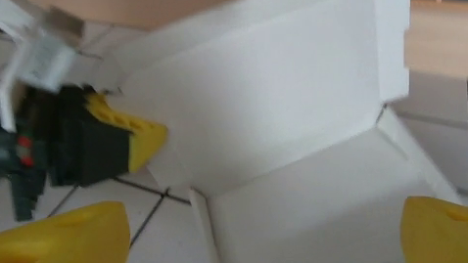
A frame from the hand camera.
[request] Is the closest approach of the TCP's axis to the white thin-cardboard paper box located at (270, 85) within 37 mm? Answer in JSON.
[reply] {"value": false}
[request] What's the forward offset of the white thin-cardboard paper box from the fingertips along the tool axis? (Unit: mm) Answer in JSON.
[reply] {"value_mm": 215}
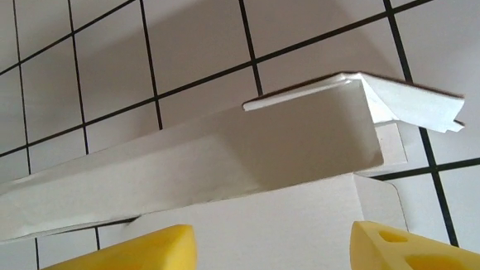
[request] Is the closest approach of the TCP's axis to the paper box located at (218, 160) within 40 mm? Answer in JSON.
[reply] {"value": true}
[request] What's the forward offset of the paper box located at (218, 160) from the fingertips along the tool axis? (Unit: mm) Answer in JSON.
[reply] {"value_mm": 16}
